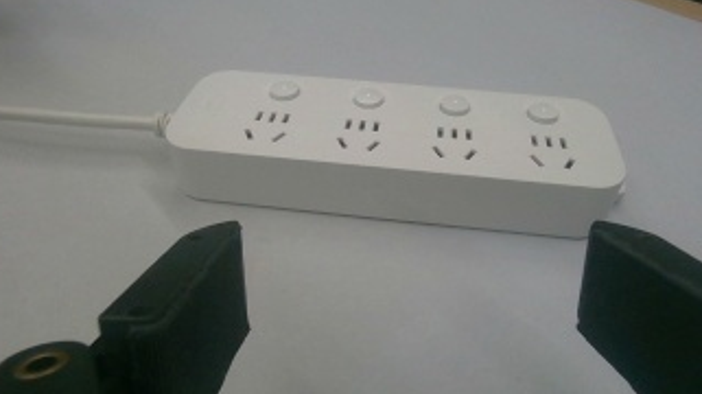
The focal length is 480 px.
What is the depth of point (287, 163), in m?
0.20
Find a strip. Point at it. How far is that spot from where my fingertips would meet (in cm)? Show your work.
Where the fingertips would meet: at (397, 246), depth ≈ 11.2 cm
Strip: at (394, 154), depth ≈ 20.4 cm
Ahead = object depth − fingertip depth = 20.4 − 11.2 = 9.2 cm
Right of the fingertips ≈ 0.6 cm
Down from the fingertips ≈ -3.4 cm
Total distance = √(ahead² + right² + down²) = √(9.2² + 0.6² + (-3.4)²) = 9.8 cm
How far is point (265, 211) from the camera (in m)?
0.22
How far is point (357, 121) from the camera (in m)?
0.22
